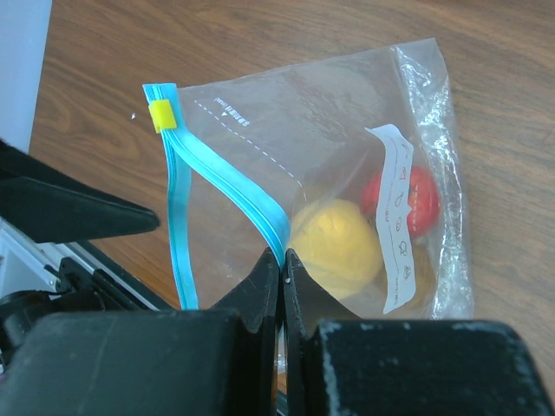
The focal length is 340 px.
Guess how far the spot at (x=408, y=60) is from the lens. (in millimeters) 305
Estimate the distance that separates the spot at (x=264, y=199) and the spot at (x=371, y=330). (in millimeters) 98
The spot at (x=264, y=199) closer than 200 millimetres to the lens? Yes
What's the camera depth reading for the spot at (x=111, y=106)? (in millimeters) 479
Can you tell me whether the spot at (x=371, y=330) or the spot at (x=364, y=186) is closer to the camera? spot at (x=371, y=330)
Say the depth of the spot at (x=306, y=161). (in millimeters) 356
